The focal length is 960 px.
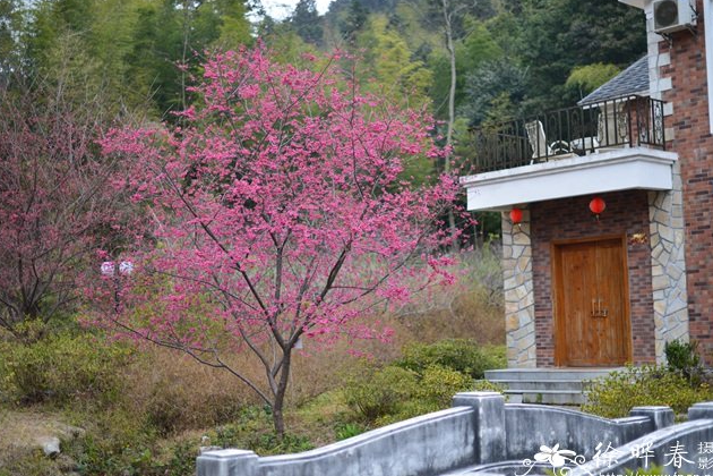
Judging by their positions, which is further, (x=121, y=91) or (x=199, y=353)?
(x=121, y=91)

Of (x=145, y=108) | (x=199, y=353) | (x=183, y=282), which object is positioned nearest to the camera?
(x=183, y=282)

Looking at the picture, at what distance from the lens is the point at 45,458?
10020 millimetres

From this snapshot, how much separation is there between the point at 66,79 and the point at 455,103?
727 inches

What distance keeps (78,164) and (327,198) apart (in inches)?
215

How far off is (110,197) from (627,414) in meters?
7.94

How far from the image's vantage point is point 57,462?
10.1 m

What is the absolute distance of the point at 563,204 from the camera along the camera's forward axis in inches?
525

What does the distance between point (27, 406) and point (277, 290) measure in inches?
151

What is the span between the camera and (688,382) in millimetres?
11238

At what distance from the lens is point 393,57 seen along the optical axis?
30.9m

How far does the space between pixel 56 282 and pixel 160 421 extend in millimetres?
2998

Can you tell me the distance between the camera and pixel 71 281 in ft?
44.0

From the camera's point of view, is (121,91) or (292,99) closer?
(292,99)

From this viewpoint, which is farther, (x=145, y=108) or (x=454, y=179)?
(x=145, y=108)

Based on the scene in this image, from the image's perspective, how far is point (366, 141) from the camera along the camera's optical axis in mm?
10268

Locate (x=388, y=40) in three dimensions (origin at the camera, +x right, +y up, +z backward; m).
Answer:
(1.07, 6.58, -31.87)

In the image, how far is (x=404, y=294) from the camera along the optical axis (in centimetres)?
1005

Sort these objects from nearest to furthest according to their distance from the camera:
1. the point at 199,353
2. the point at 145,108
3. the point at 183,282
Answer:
the point at 183,282 → the point at 199,353 → the point at 145,108

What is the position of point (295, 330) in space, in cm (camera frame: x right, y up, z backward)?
(-64, -97, -1005)

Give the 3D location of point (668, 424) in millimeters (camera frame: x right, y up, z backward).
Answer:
(2602, -1553, -7961)

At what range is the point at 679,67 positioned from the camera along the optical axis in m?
12.5

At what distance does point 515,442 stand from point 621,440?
98 centimetres
